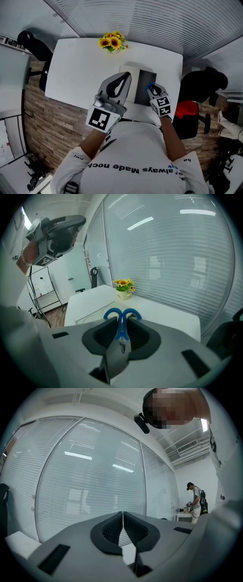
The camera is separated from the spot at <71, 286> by 180.3 centimetres.
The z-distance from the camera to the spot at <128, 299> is 45.1 centimetres.
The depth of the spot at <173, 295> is 28.6 centimetres.
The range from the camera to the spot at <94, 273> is 104.9 centimetres.
